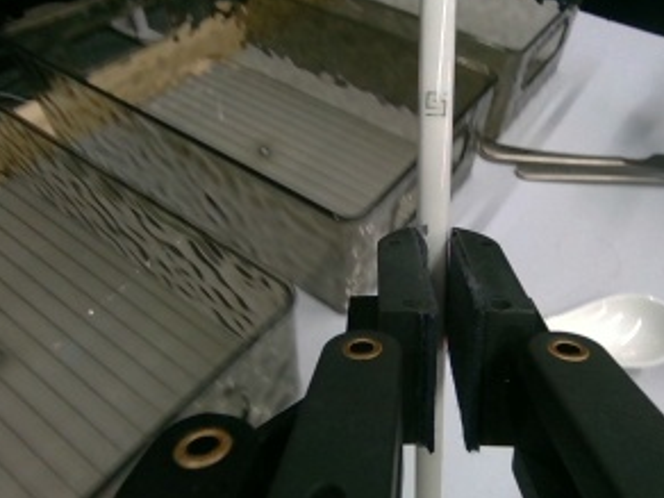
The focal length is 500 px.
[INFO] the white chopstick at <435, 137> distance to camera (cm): 9.7
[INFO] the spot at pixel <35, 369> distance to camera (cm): 25.4
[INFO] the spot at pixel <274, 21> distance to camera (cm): 37.7
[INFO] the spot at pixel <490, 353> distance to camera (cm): 7.4
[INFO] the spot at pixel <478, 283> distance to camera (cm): 8.0
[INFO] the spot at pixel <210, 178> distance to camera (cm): 26.0
